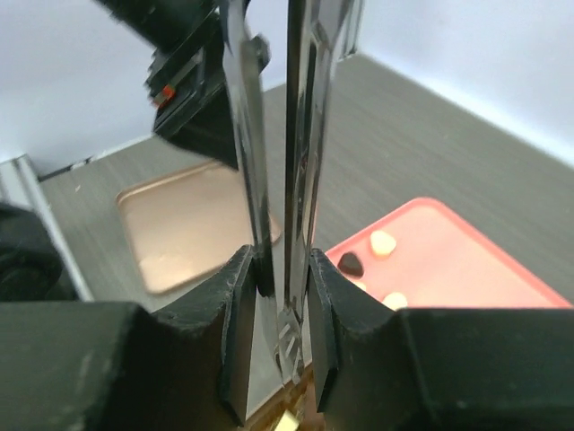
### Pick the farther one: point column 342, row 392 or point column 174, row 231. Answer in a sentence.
Comparing how far point column 342, row 392 and point column 174, row 231 are from the camera, the farther is point column 174, row 231.

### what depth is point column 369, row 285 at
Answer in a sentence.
The range from the camera to point column 369, row 285 is 42.4 cm.

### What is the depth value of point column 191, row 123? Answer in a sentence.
Point column 191, row 123 appears at a camera distance of 25.3 cm.

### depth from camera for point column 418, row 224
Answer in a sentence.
The estimated depth of point column 418, row 224 from the camera is 48.5 cm.

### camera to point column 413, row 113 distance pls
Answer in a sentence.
Point column 413, row 113 sits 66.3 cm from the camera.

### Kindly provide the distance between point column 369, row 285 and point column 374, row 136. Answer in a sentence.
The actual distance between point column 369, row 285 and point column 374, row 136 is close to 29.9 cm.

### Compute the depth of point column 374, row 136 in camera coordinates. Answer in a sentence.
Along the camera's viewing axis, point column 374, row 136 is 61.6 cm out.

